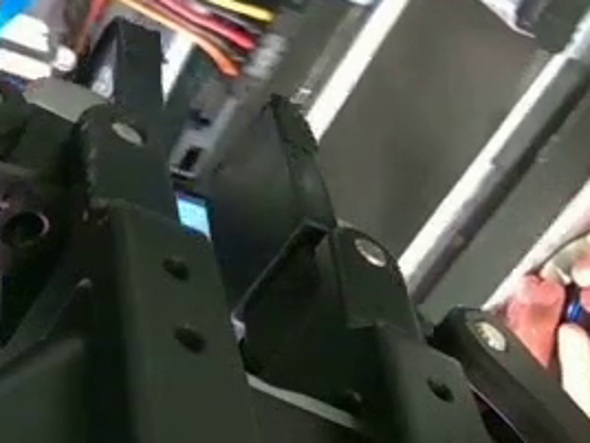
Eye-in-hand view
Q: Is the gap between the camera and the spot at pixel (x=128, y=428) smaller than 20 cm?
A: Yes.
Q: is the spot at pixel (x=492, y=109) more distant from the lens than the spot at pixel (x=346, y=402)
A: Yes.
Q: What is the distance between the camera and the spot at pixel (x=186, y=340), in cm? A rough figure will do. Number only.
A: 8
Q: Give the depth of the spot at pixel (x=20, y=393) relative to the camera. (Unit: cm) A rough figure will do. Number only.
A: 7
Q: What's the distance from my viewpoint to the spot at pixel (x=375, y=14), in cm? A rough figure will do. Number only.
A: 21
